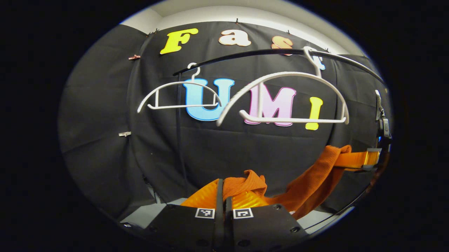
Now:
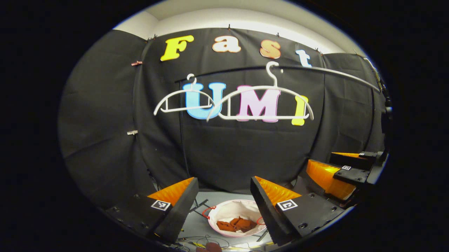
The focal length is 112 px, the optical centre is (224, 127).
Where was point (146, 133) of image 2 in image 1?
[140, 135]
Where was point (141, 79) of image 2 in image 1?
[138, 74]
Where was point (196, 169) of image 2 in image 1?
[196, 176]
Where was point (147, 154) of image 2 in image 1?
[141, 159]
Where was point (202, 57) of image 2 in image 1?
[207, 50]
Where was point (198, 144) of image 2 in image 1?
[198, 150]
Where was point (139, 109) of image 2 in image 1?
[134, 107]
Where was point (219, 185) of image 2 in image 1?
hidden
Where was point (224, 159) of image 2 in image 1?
[229, 168]
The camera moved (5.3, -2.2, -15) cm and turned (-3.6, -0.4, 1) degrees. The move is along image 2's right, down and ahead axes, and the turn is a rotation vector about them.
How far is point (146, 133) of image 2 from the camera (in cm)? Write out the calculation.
Same point in image 1: (140, 135)
Lens distortion: too large to triangulate
Estimated depth ≈ 92.1 cm
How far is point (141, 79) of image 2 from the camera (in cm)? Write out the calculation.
Same point in image 1: (138, 74)
Lens distortion: too large to triangulate
Estimated depth ≈ 76.6 cm
